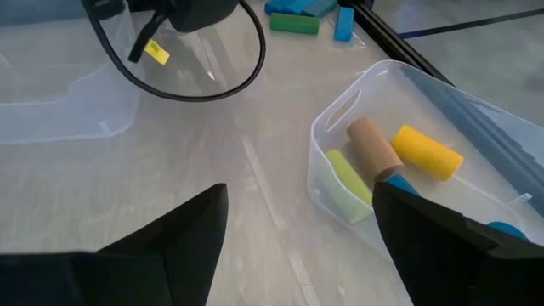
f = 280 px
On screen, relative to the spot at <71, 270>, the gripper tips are higher.
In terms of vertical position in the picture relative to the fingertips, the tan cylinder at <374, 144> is further up.
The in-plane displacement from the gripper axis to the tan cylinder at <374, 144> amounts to 87 mm right and 29 mm down.
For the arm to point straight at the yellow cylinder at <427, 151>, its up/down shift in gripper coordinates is 36 mm down.
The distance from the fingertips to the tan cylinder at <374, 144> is 178 mm.
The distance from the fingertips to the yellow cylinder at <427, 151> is 210 mm.
